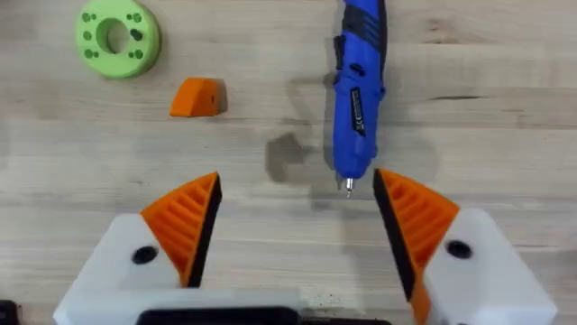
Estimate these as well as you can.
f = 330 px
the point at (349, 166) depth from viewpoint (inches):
13.7
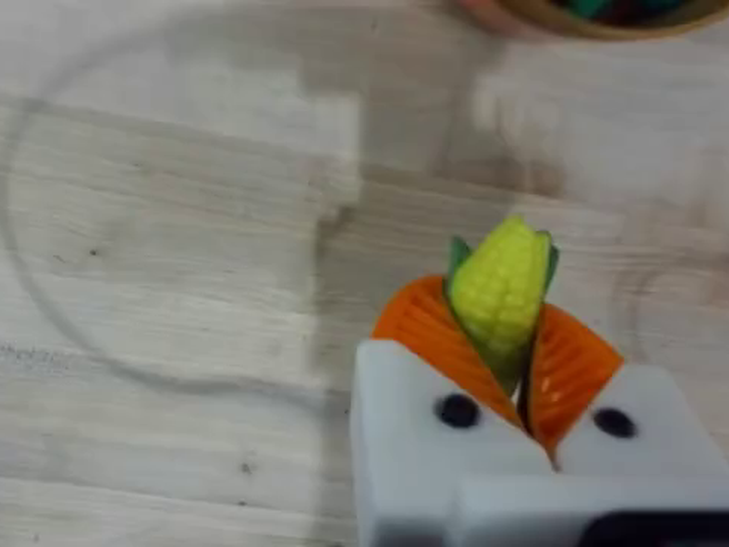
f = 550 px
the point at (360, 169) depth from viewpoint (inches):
11.8
